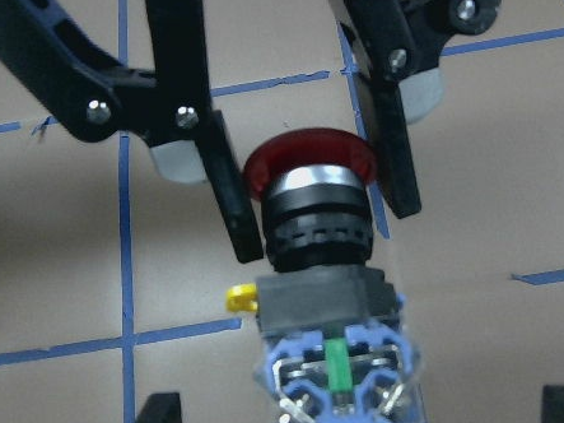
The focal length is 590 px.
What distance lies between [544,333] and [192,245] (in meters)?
0.296

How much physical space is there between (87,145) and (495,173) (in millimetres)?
377

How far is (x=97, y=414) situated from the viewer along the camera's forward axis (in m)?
0.477

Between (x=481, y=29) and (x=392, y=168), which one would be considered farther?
(x=392, y=168)

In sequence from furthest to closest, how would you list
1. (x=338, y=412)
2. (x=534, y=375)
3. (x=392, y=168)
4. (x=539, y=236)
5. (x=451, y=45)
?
(x=451, y=45) → (x=539, y=236) → (x=534, y=375) → (x=392, y=168) → (x=338, y=412)

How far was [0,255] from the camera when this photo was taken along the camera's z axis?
1.766 feet

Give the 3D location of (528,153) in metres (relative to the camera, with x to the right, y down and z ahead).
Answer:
(0.217, -0.051, 0.508)

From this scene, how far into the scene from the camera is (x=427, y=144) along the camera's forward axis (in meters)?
0.524

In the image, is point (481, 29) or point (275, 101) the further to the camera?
point (275, 101)

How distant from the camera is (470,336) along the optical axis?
1.512ft

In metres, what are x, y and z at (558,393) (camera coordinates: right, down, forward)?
(0.065, 0.043, 0.137)

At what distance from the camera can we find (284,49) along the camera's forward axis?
0.579 metres

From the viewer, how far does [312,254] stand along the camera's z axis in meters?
0.137

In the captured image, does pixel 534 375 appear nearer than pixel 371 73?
No

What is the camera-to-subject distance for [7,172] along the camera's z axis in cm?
56.7

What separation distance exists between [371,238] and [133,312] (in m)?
0.397

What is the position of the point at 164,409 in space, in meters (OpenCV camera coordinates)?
(-0.027, 0.045, 0.138)

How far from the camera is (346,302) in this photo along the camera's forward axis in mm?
126

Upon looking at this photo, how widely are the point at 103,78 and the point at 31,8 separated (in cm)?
1.9

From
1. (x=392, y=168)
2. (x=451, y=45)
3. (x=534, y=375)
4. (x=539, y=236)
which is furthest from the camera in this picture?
(x=451, y=45)

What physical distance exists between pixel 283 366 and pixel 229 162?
50 mm

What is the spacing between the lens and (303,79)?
56.5cm
